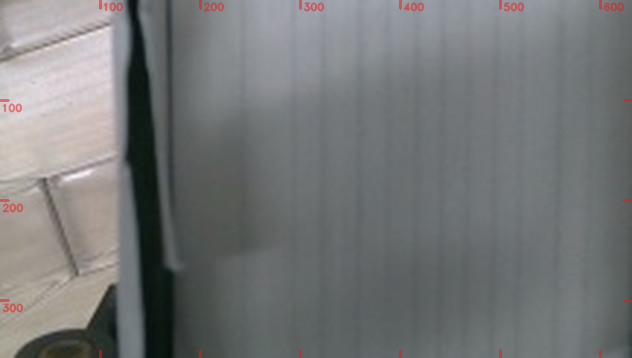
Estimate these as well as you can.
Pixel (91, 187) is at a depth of 27.5 cm.
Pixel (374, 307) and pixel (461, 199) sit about 1.3 cm from each other.
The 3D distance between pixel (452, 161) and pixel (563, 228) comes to 1.3 cm.
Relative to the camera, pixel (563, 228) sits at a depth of 6.3 cm.
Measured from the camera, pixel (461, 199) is 6.2 cm away.
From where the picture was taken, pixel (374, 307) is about 6.2 cm away.
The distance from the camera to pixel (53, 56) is 26.8 cm.
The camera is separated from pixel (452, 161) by 6.2 cm.
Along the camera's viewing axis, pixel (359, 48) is 6.0 cm out.
